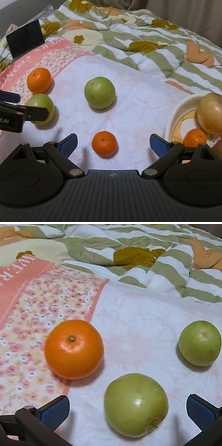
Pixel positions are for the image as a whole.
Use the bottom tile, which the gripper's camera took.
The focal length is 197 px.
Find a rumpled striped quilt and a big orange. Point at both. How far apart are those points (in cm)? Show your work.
Rumpled striped quilt: pixel (155, 249), depth ≈ 70.0 cm
Big orange: pixel (74, 349), depth ≈ 16.7 cm
Difference across the image ≈ 43.8 cm
Depth difference = 70.0 - 16.7 = 53.3 cm
Straight-line distance = √(difference across the image² + depth difference²) = √(43.8² + 53.3²) = 69.0 cm
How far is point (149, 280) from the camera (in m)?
0.53
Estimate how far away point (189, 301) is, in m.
0.31
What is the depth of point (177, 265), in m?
0.60
